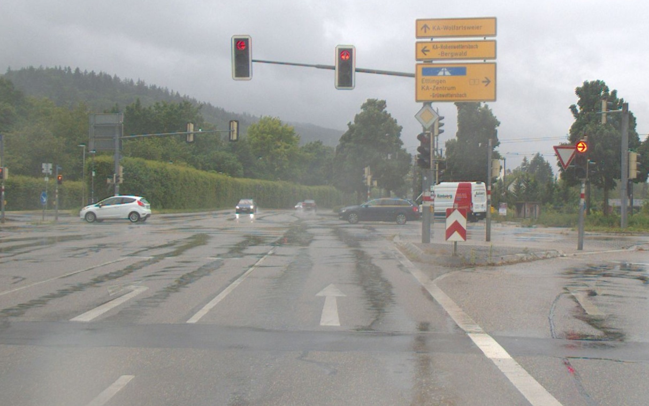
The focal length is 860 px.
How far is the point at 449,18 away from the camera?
27639mm

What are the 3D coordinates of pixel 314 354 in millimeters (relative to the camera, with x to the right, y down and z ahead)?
(-93, 1401, 8410)

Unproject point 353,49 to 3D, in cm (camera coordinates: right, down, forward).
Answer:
(92, -469, 2774)

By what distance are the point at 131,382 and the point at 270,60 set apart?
21815 mm

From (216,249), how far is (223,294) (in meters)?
10.2

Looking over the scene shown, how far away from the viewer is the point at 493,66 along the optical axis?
89.9 feet

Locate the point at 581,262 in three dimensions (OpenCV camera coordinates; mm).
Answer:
(6515, 1433, 21694)

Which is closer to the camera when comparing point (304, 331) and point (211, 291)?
point (304, 331)

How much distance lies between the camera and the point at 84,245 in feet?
83.2

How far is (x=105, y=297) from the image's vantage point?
12.6 metres

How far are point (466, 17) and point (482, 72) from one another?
69.5 inches

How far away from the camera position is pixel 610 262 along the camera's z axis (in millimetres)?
21626

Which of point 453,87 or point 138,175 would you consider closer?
point 453,87

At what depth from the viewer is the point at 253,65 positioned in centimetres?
2795

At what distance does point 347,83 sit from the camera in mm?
27923

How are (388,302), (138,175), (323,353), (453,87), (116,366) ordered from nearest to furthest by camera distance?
(116,366)
(323,353)
(388,302)
(453,87)
(138,175)

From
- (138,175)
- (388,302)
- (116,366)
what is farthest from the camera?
(138,175)

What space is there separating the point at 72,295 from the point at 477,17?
59.9ft

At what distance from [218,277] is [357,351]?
748 cm

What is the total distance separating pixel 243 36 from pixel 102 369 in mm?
21121

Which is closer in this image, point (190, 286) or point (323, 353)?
point (323, 353)

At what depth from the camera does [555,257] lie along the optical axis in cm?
2365

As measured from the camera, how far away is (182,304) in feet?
39.1
